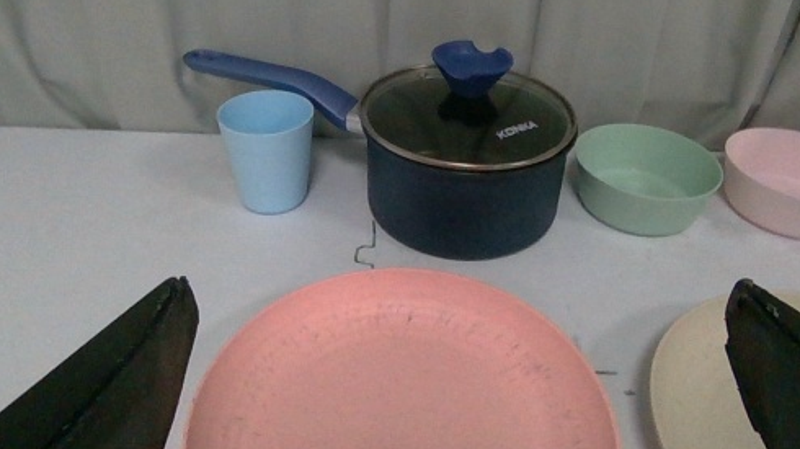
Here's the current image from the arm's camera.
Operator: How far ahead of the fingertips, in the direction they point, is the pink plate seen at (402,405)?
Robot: About 0.18 m
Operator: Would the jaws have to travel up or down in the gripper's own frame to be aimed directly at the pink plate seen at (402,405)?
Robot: Down
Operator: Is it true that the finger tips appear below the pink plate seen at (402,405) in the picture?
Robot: No
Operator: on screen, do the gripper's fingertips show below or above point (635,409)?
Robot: Above
